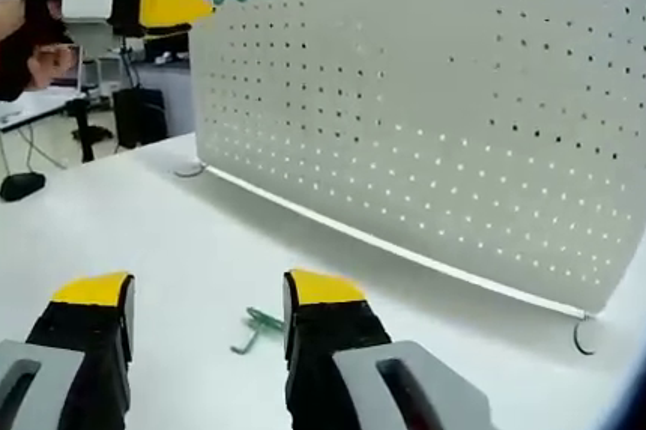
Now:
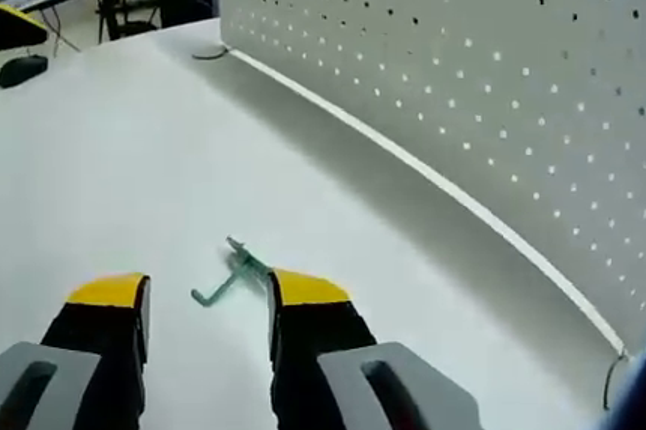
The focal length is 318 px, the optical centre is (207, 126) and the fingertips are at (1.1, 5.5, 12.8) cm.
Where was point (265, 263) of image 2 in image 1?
[275, 322]
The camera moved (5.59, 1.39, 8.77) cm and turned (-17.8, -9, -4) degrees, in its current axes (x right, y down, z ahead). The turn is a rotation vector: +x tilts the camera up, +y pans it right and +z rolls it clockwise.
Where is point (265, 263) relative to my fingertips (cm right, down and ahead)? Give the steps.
In image 1: (275, 322)
Lens distortion: too large to triangulate
Depth ≈ 18.8 cm
Right of the camera ≈ 3.7 cm
Down from the camera ≈ 8.8 cm
Offset = (right, down, depth) − fingertips = (3.7, 8.8, 18.8) − (1.1, 5.5, 12.8) = (2.6, 3.3, 6.0) cm
Would closing now pinch that exact spot? no
